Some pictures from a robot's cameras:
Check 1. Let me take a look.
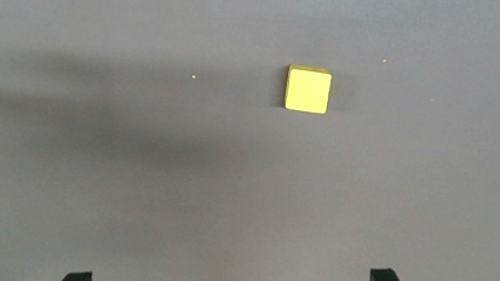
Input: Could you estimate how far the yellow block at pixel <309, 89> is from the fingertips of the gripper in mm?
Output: 420 mm
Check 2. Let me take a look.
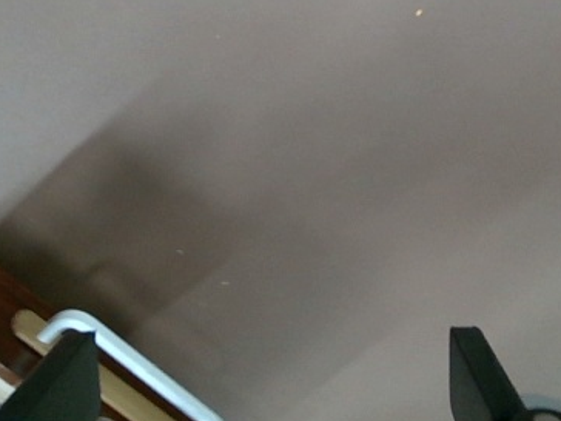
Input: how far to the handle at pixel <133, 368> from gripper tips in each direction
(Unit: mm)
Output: Left by 119 mm, down by 149 mm, forward by 254 mm
